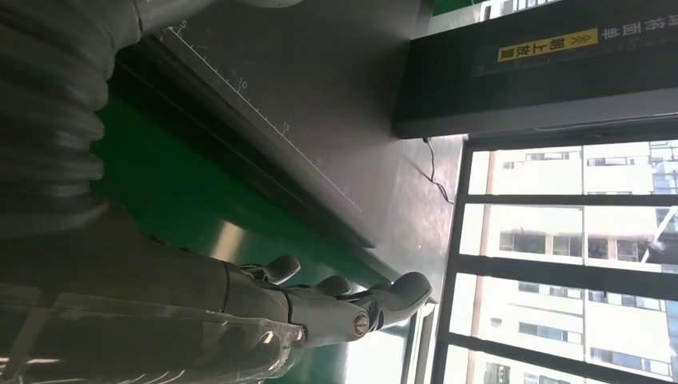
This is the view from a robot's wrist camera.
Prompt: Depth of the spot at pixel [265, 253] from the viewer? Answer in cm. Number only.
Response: 32.4

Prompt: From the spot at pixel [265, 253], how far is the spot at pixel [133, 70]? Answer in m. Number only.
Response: 0.196

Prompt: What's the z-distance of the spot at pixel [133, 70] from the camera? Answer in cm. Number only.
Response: 17.0

